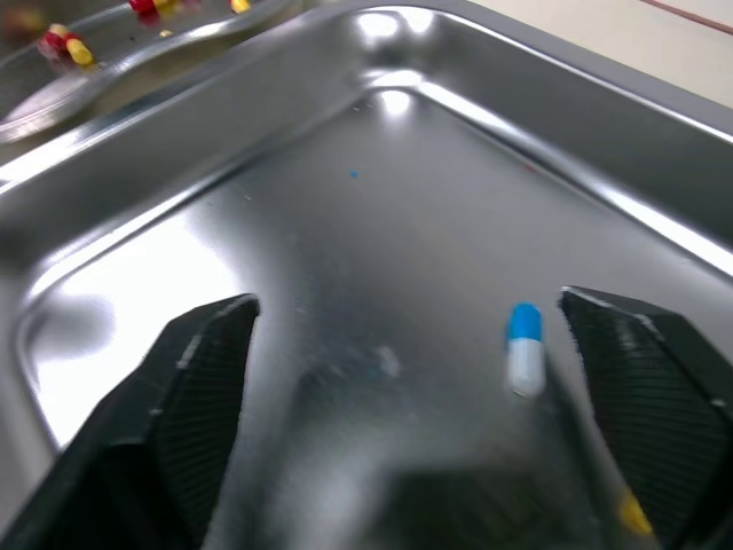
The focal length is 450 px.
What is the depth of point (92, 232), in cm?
13.9
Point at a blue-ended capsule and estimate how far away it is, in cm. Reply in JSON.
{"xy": [525, 350], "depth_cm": 10.6}
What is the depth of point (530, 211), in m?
0.13
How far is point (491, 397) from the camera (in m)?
0.10
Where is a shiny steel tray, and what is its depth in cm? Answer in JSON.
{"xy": [401, 172], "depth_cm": 15.0}
